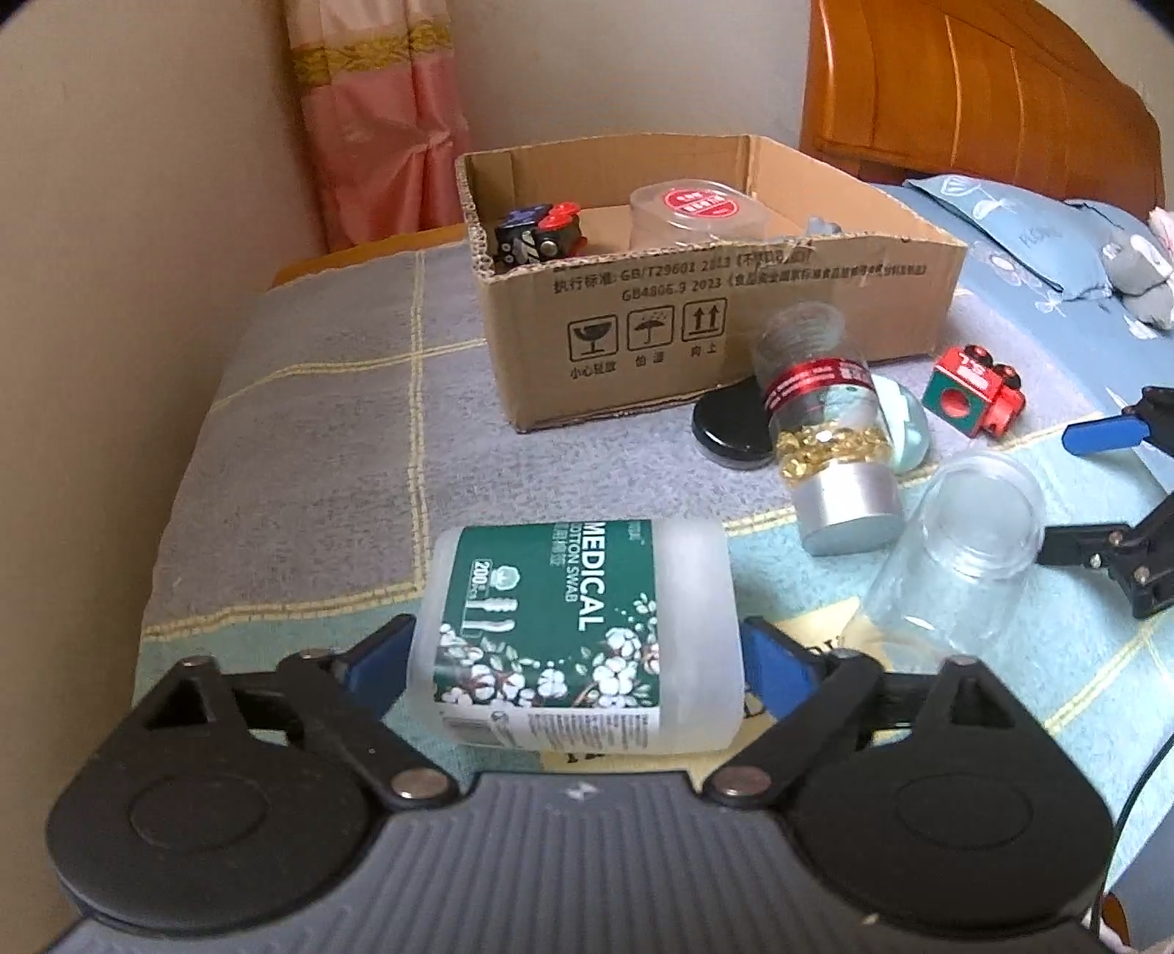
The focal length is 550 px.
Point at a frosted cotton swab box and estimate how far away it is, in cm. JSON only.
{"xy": [580, 639], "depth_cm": 12.9}
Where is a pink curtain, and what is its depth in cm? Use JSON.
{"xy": [375, 118], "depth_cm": 56.5}
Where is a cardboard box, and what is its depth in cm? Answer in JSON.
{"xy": [705, 323], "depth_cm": 21.9}
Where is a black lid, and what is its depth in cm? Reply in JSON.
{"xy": [731, 430], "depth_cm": 22.1}
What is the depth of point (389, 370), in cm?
27.6
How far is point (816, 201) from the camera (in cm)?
33.3
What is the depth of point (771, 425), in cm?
19.7
